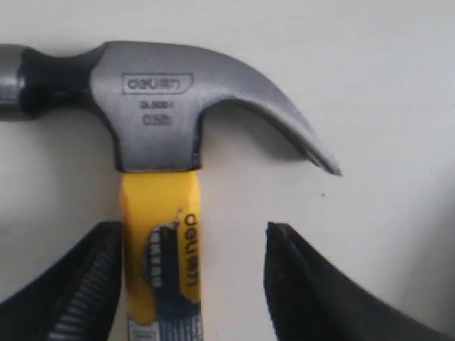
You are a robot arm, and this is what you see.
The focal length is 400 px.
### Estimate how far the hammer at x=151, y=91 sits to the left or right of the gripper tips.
About 1.3 centimeters to the left.

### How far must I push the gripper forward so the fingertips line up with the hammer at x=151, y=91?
About 1.2 centimeters along the axis.

